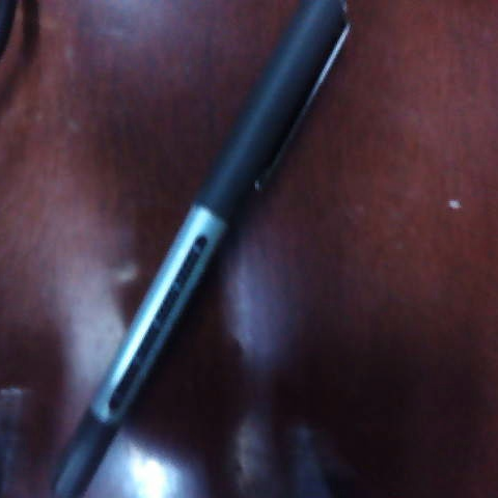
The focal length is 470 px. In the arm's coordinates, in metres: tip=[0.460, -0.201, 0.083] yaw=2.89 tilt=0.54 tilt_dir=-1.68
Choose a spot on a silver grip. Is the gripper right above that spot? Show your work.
Silver grip: pixel (169, 301)
Where the gripper would land: (168, 402)
Gap right in the picture ≈ 0.001 m
Gap up in the picture ≈ 0.026 m
Picture right, in the arm's axes = (cos(yaw), sin(yaw)) = (cos(2.89), sin(2.89)) = (-0.969, 0.249)
Picture up, in the arm's axes = (-sin(yaw), cos(yaw)) = (-0.249, -0.969)
Move = gap right * picture right + gap up * picture up = 0.001 * (-0.969, 0.249) + 0.026 * (-0.249, -0.969) = (-0.007, -0.025) m
New position = tip + move = (0.460, -0.201) + (-0.007, -0.025) = (0.453, -0.226) m
Length of the move = sqrt((-0.007)^2 + (-0.025)^2) = 0.026 m
Lined up (within 0.02 m)? 0.026 >= 0.02, so no
